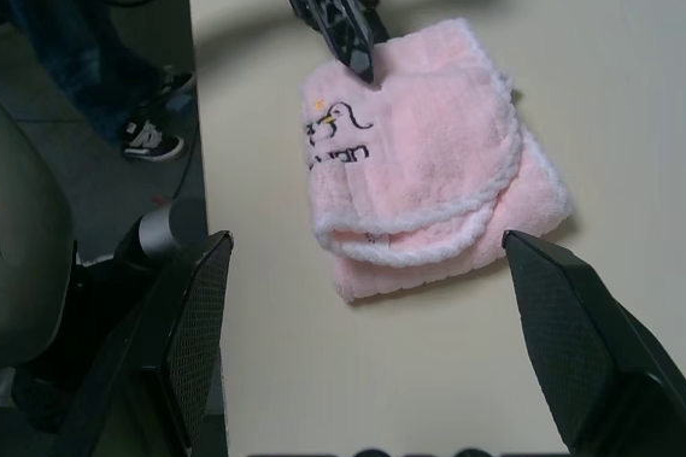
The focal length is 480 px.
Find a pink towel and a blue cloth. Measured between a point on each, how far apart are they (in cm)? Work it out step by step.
Pink towel: at (424, 163), depth ≈ 27.8 cm
Blue cloth: at (68, 28), depth ≈ 110.7 cm
Difference across the image ≈ 79.1 cm
Depth difference = 110.7 - 27.8 = 82.9 cm
Straight-line distance = sqrt(difference across the image^2 + depth difference^2) = sqrt(79.1^2 + 82.9^2) = 114.6 cm
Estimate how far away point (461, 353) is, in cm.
27.0
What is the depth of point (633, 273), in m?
0.25
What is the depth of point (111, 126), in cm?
135.5
